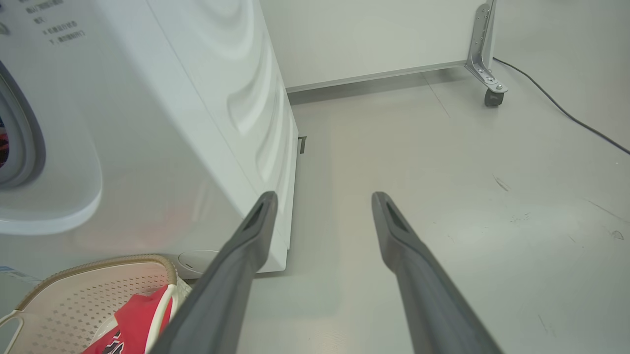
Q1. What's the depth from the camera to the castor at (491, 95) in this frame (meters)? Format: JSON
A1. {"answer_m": 0.585}

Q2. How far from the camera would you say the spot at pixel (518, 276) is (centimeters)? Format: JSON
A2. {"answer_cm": 33.7}

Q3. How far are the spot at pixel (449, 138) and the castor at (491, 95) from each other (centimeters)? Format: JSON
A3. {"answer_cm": 16.9}

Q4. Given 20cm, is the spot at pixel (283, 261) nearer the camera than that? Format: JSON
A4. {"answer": false}

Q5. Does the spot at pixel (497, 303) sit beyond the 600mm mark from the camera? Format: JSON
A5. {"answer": false}

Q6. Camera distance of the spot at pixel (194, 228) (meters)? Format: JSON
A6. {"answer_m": 0.284}

